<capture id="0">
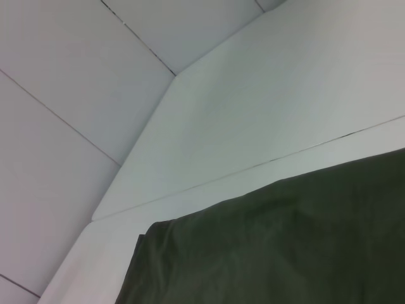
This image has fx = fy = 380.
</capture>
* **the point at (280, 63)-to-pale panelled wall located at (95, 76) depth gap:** 0.349 m
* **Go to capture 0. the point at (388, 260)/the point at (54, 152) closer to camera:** the point at (388, 260)
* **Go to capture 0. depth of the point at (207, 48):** 1.170 m
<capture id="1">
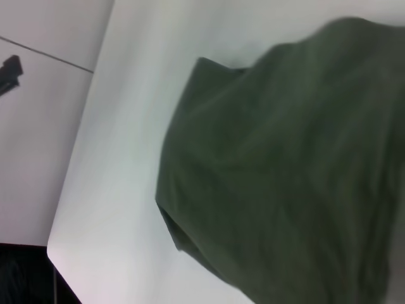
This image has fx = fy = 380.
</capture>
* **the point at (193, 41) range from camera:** 0.540 m
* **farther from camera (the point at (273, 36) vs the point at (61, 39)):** the point at (61, 39)
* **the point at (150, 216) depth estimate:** 0.524 m
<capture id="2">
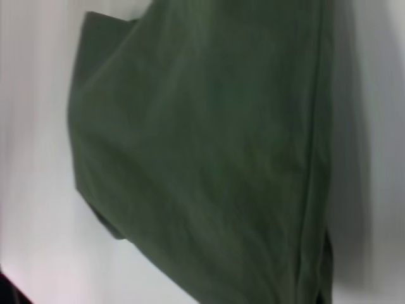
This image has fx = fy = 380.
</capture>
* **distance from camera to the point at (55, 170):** 0.558 m
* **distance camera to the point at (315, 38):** 0.232 m
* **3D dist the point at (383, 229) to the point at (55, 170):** 0.467 m
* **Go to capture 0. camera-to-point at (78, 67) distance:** 1.058 m
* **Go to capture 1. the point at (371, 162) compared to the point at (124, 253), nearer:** the point at (371, 162)
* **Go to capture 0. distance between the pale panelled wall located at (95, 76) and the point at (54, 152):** 0.252 m
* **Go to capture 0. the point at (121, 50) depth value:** 1.161 m
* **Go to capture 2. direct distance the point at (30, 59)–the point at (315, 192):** 0.565 m
